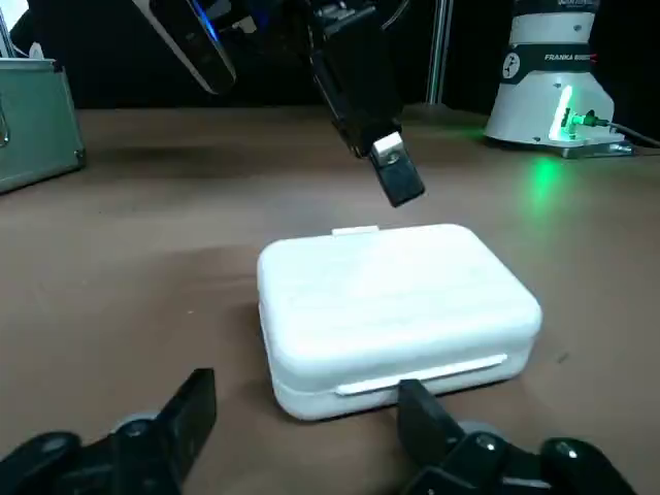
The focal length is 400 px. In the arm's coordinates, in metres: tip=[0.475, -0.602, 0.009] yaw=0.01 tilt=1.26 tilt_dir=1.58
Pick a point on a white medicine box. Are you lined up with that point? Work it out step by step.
White medicine box: at (392, 309)
Going straight down, the gripper lands at: (310, 382)
Offset right in the image ≈ 0.031 m
Offset up in the image ≈ 0.007 m
Image right, in the arm's axes = (cos(yaw), sin(yaw)) = (cos(0.01), sin(0.01)) = (1.000, 0.010)
Image up, in the arm's axes = (-sin(yaw), cos(yaw)) = (-0.010, 1.000)
Move = offset right · image right + offset up · image up = 0.031 · (1.000, 0.010) + 0.007 · (-0.010, 1.000) = (0.031, 0.007) m
Goal = tip + move = (0.475, -0.602) + (0.031, 0.007) = (0.506, -0.595) m
Length of the move = √(0.031² + 0.007²) = 0.032 m
Lined up (within 0.02 m)? 0.032 ≥ 0.02, so no
